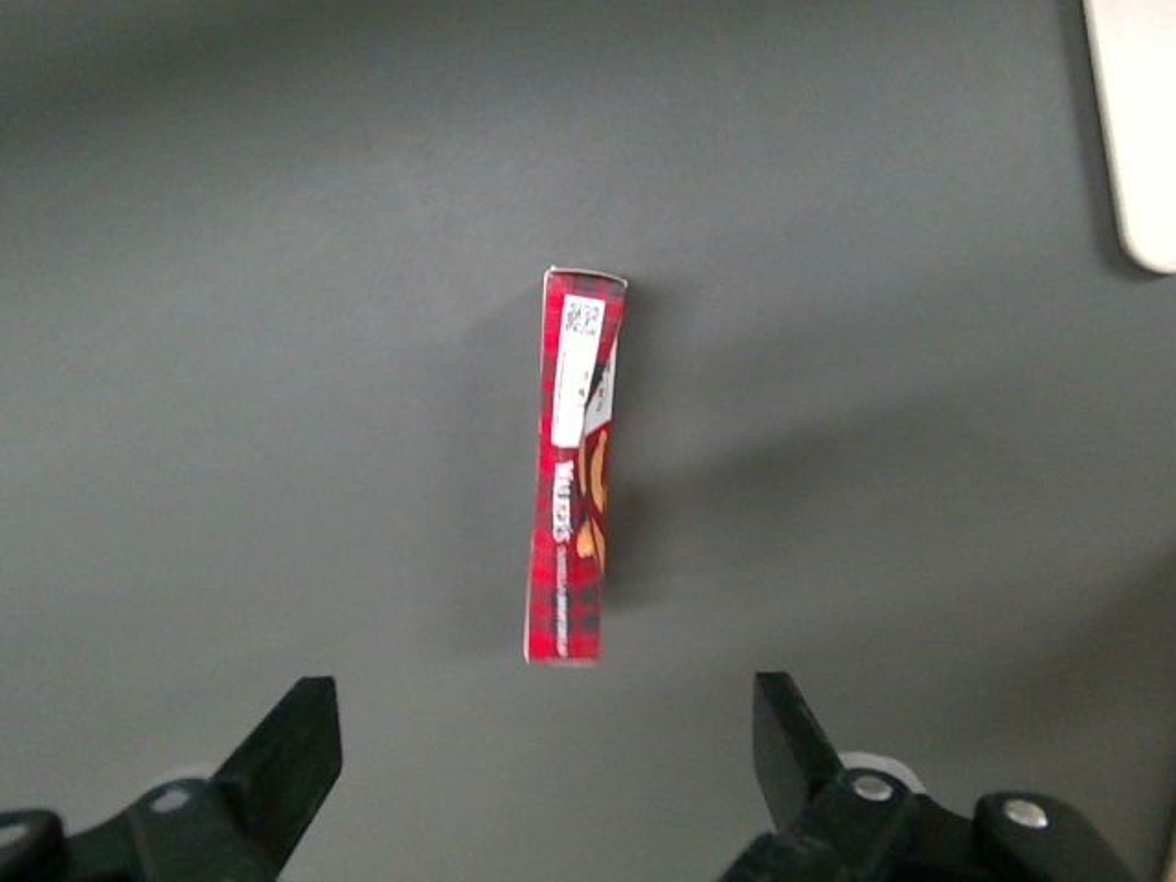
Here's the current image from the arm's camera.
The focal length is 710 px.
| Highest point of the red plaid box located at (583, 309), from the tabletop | 11.8cm |
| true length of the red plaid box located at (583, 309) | 20.1cm |
